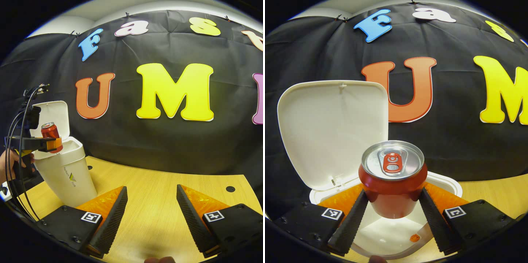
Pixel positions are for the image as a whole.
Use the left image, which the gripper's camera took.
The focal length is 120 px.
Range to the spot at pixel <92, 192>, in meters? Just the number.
0.414

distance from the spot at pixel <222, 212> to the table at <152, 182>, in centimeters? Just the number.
53.5

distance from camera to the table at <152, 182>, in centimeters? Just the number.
53.5

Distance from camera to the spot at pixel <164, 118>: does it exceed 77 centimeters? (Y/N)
N

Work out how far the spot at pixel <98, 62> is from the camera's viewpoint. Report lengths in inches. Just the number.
22.6

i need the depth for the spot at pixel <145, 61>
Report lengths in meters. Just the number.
0.484

